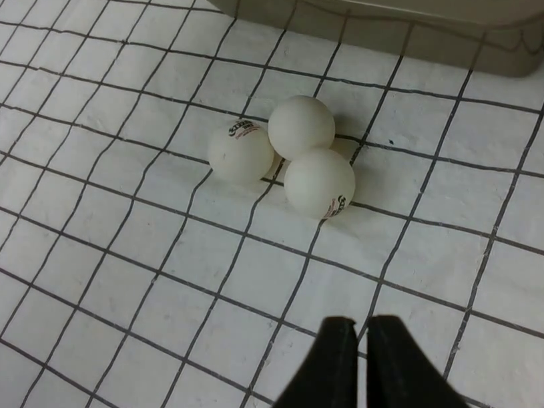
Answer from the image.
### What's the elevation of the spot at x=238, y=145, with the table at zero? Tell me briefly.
It's 0.034 m up.

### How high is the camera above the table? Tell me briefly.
The camera is at 0.298 m.

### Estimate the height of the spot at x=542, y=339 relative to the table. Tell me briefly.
It's 0.000 m up.

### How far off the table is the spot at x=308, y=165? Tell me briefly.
It's 0.035 m up.

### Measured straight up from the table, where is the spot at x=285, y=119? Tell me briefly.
It's 0.034 m up.

